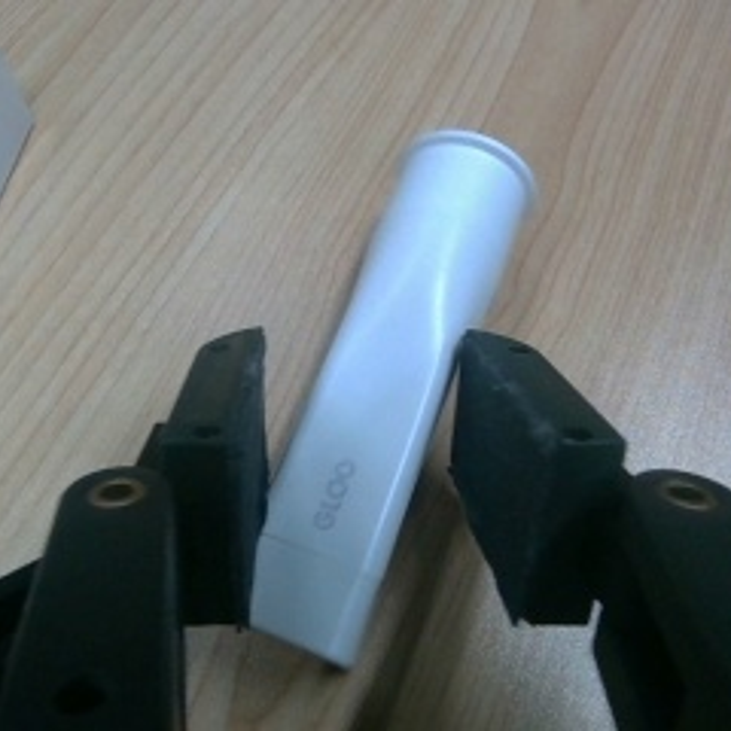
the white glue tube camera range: 109 millimeters
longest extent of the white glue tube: 90 millimeters
